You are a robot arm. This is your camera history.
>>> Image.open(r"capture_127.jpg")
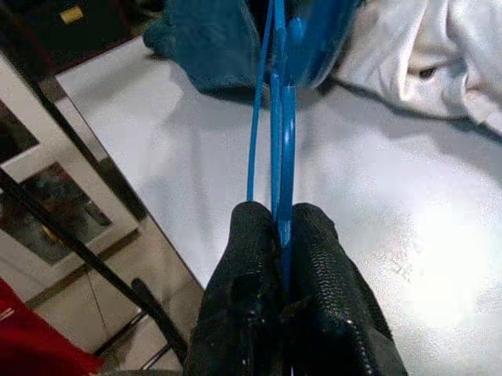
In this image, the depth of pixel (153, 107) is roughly thirty-one centimetres.
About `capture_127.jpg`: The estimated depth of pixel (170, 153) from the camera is twenty-five centimetres.
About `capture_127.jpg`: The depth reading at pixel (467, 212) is sixteen centimetres.
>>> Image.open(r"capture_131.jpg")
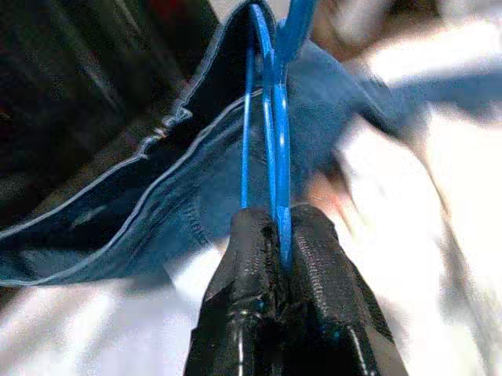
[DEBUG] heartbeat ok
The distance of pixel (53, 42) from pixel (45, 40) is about two centimetres.
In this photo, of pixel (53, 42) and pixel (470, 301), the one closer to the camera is pixel (470, 301).
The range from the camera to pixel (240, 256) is seven centimetres.
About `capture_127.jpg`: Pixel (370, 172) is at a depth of twenty centimetres.
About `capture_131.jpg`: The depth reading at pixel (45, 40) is eighty-eight centimetres.
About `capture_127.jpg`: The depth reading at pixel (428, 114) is twenty centimetres.
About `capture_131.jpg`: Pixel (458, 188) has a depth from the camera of twenty-one centimetres.
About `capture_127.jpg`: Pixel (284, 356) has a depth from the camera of six centimetres.
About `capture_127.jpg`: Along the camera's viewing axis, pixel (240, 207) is nine centimetres out.
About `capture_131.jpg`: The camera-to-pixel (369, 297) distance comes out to six centimetres.
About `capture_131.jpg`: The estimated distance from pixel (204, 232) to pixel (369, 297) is twenty centimetres.
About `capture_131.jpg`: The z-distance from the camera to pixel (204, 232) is twenty-six centimetres.
